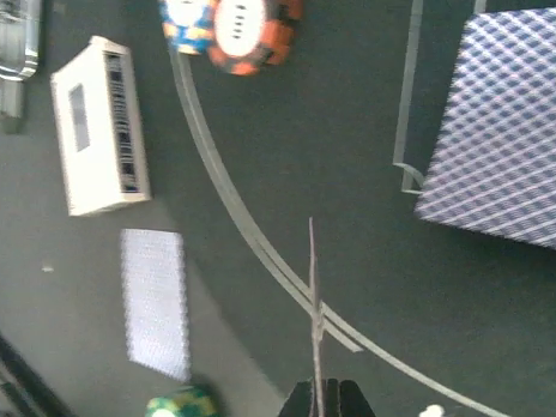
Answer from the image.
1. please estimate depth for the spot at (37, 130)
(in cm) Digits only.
39.3
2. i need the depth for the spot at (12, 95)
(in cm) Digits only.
40.6
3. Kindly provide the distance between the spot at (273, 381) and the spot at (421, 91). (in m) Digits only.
0.137
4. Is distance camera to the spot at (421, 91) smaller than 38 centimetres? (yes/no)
Yes
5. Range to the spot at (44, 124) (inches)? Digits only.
15.0
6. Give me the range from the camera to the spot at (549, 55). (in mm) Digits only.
121
